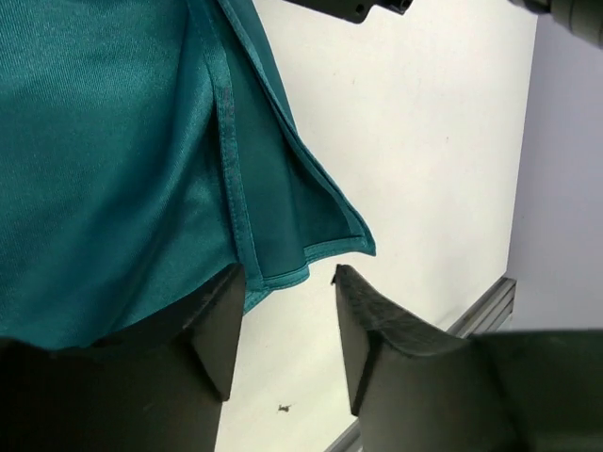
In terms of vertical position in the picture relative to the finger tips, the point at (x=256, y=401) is further down.
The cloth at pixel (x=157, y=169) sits 7.2 cm from the gripper's fingertips.
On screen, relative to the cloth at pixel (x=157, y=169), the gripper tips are lower.
